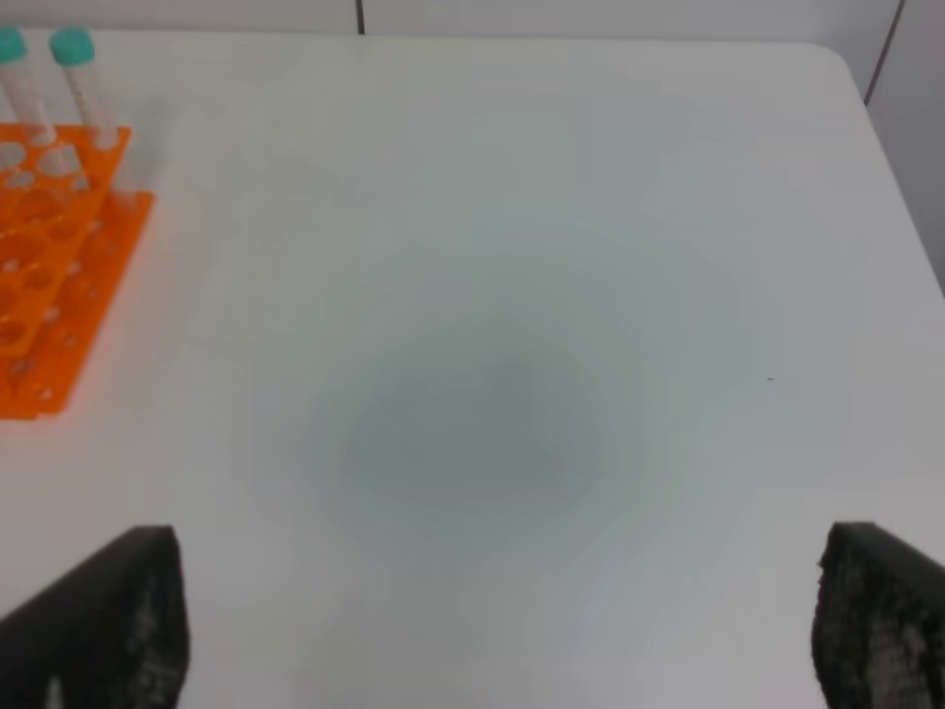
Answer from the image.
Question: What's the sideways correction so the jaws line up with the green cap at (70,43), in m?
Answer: The horizontal offset in the image from the tool tip to the green cap at (70,43) is 0.19 metres left.

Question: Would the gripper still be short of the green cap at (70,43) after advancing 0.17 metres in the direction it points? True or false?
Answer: true

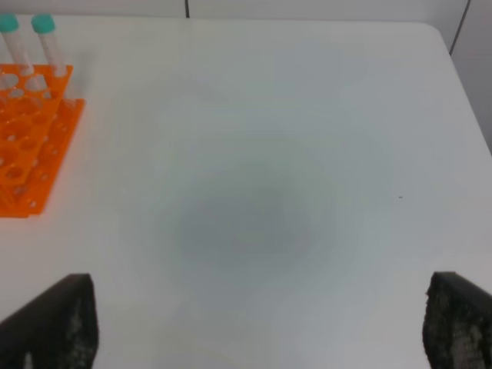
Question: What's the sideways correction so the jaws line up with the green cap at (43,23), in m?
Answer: The horizontal offset in the image from the tool tip to the green cap at (43,23) is 0.19 metres left.

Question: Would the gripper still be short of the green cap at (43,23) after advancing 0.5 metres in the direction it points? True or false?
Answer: false

